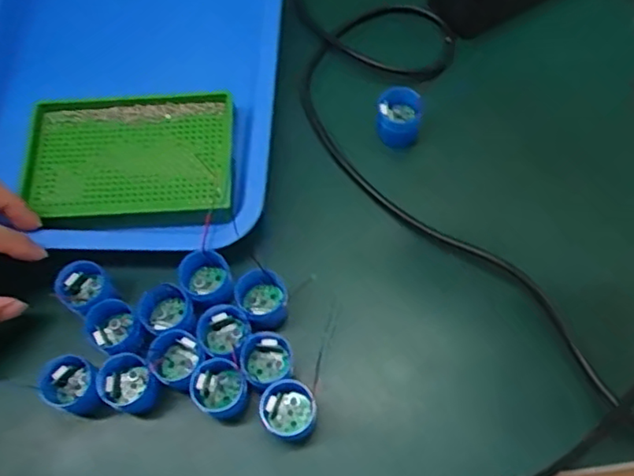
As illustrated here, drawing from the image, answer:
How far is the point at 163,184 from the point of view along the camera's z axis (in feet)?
1.358

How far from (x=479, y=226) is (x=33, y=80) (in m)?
0.394

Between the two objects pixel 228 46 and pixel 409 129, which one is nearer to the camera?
pixel 409 129

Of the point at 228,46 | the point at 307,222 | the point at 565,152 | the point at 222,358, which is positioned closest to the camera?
the point at 222,358

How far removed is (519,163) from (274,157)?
183 mm

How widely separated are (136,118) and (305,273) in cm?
16.3

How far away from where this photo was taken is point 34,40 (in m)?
0.525

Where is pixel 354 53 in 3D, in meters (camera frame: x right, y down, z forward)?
(0.027, -0.134, 0.456)

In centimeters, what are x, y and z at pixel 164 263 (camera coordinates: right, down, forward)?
(-9.5, 1.6, 39.0)

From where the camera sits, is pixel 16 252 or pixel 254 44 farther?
pixel 254 44

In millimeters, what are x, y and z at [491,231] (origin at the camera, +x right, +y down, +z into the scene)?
(130, -5, 468)

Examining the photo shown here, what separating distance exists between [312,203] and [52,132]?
0.187 m

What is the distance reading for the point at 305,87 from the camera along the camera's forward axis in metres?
0.455

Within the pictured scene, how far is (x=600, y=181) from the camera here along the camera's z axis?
0.447 metres

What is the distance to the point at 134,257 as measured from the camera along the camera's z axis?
0.388 meters

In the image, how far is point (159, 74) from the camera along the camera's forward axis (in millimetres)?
626

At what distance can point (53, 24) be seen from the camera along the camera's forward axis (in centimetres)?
53.2

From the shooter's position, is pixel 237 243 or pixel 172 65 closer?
pixel 237 243

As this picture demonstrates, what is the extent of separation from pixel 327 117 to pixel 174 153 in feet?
0.363

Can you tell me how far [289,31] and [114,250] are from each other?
199mm

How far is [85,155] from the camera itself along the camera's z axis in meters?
0.426

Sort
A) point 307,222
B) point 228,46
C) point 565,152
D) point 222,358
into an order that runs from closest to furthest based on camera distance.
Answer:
point 222,358 < point 307,222 < point 565,152 < point 228,46

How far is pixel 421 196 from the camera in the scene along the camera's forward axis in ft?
1.533
